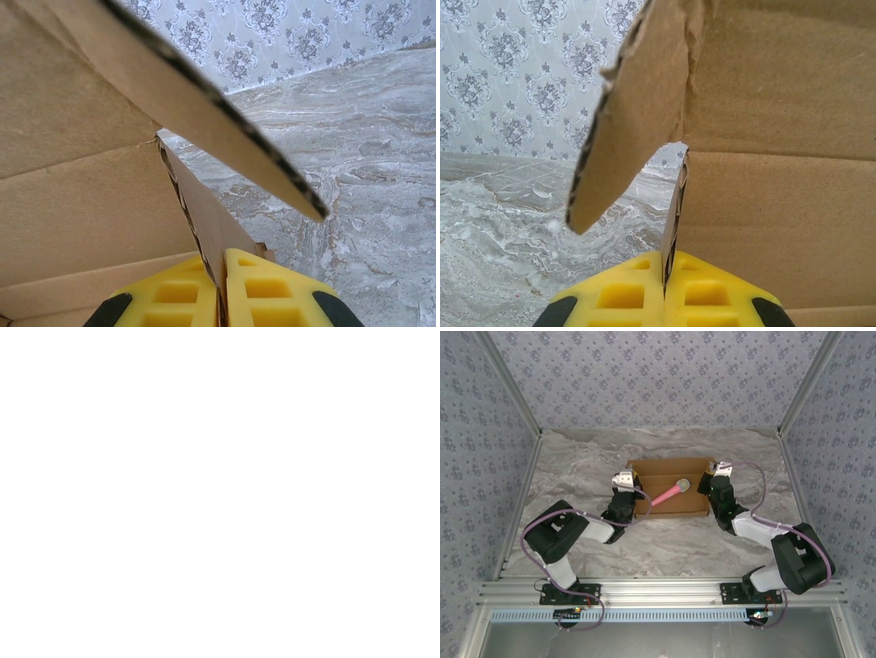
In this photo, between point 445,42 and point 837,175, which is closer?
point 837,175

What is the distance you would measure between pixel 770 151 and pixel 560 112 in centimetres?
42.3

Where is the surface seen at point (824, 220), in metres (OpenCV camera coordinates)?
(0.071, 0.024, 0.115)

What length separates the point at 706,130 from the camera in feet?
0.27

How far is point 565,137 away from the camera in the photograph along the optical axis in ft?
1.57

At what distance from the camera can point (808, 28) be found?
72mm

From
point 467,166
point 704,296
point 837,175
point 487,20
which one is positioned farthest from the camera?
point 467,166

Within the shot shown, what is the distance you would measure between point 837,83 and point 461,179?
17.65 inches

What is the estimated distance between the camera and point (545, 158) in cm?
49.3

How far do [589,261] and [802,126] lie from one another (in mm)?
258

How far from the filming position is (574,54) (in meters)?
0.42

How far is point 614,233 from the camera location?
0.33 m

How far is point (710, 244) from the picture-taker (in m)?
0.11

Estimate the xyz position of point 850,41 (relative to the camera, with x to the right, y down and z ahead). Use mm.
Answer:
(54, -34, 76)

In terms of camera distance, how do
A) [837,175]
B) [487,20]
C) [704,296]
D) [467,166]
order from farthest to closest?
[467,166]
[487,20]
[837,175]
[704,296]

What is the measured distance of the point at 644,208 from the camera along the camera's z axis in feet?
1.24

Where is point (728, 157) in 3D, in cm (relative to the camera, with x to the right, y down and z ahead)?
(2.3, -0.2, 9.0)

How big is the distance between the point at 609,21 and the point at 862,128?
0.39 meters

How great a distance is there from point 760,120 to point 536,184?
0.38m

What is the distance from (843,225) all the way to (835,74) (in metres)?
0.07

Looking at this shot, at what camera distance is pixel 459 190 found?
0.36 m

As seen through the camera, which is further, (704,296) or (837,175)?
(837,175)

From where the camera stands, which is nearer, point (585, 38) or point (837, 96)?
point (837, 96)
